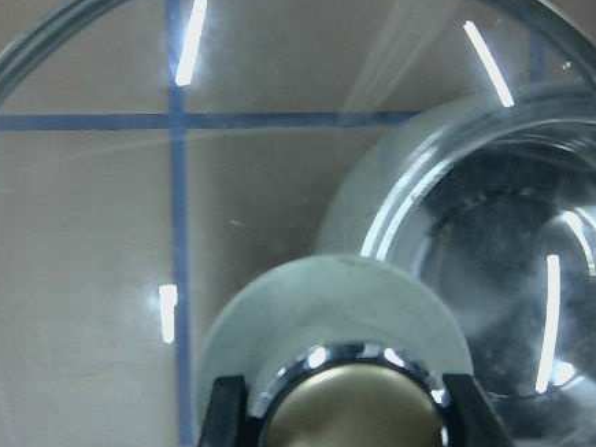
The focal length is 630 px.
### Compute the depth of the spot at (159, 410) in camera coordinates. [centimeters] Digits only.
43.0

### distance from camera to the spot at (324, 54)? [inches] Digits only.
16.3

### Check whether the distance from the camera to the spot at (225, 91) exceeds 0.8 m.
no

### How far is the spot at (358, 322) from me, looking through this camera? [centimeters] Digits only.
15.4

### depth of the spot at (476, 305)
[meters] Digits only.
0.345

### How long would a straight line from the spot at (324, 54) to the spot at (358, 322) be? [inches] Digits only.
11.6

